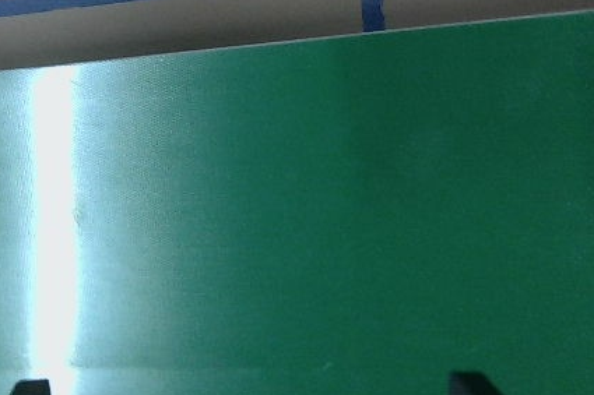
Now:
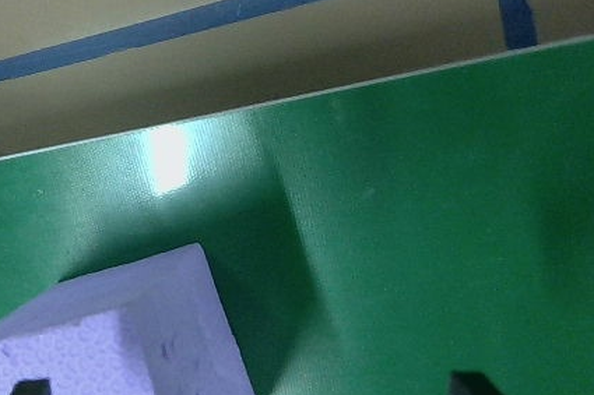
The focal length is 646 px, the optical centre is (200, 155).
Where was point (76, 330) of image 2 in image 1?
moved
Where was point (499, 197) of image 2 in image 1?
[339, 134]
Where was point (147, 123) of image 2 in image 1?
hidden
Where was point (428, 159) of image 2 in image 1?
[294, 103]
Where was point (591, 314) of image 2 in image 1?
[391, 220]
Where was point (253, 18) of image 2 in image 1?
out of view
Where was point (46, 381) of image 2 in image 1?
on the gripper
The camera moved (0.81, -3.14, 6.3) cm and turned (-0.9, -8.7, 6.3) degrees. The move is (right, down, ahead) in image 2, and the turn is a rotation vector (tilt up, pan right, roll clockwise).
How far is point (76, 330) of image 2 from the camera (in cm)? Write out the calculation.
Same point in image 1: it moved, so can't triangulate
Depth by eye ~ 16.1 cm
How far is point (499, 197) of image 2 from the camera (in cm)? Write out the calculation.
Same point in image 1: (339, 134)
Lens distortion: small
Without the rotation = (339, 134) rotated by (0.9, 8.7, -6.3) degrees = (442, 101)
Parallax in y = 101 - 197 = -96 px
Pixels from centre = 101 - 155 = -54 px
Depth = (focal length * move down - pixels from centre * move ahead) / parallax = (646 * (-3.14) - (-54) * 6.3) / (-96) = (-2028.44 - (-340.2)) / (-96) = -1688.24 / (-96) = 17.6 cm
